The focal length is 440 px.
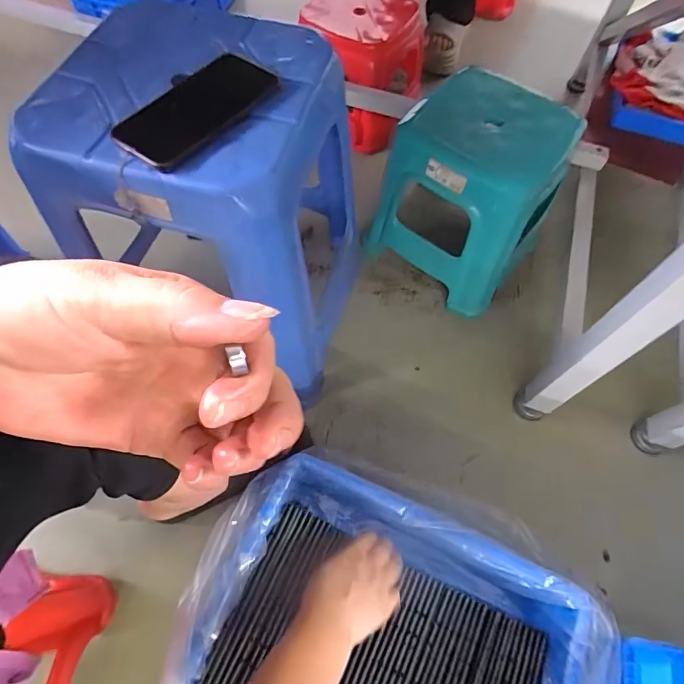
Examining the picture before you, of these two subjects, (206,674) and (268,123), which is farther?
(206,674)

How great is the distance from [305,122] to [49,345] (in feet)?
1.341

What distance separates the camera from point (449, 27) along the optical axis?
41.10 inches

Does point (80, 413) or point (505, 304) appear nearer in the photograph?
point (80, 413)

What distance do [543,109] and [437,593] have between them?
0.706 meters

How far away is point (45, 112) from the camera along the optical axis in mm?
430

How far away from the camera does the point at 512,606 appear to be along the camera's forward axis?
0.604m

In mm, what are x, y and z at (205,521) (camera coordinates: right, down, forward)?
(-202, 266, 654)

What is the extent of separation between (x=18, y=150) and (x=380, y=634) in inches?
25.97

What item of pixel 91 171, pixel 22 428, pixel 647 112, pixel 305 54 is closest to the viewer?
pixel 22 428

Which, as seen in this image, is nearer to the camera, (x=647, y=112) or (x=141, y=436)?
(x=141, y=436)

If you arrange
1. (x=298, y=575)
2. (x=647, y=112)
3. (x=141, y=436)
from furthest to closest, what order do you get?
(x=647, y=112)
(x=298, y=575)
(x=141, y=436)

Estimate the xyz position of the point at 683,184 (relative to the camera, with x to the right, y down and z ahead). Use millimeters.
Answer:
(628, -289, 812)

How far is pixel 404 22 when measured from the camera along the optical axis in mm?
861

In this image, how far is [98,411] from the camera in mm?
180

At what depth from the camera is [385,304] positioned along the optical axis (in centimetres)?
84.4

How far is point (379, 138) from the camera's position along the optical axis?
38.96 inches

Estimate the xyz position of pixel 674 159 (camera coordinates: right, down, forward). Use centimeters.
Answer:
(61.5, -33.8, 81.7)

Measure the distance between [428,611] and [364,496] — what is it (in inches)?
6.21

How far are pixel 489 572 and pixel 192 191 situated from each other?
0.568 metres

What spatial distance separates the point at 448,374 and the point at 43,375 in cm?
68.4

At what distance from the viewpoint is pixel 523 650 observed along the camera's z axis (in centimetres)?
53.7

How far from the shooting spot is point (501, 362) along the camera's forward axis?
2.607 feet
